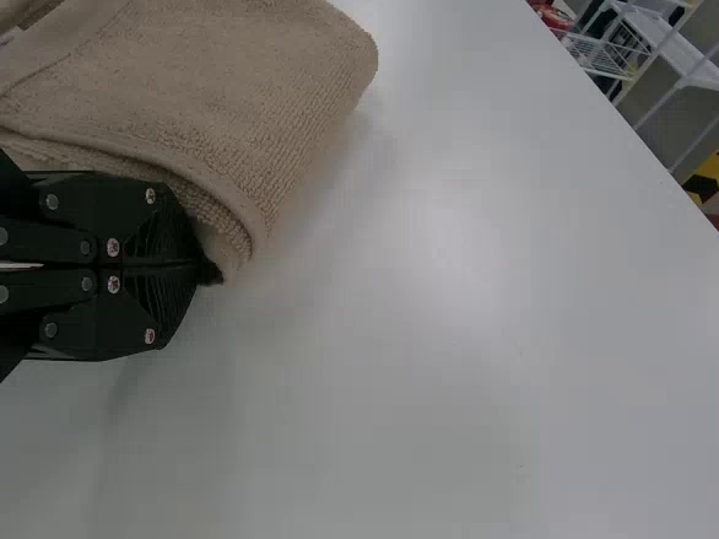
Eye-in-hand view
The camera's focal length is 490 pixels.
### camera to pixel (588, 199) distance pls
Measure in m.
0.306 m

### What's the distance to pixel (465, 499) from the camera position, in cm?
17.2 cm

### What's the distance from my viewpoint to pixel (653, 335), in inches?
9.8 in

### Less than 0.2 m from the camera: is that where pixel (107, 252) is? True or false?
true

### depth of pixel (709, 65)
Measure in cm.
162.7 cm

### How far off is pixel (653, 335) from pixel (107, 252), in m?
0.252 m

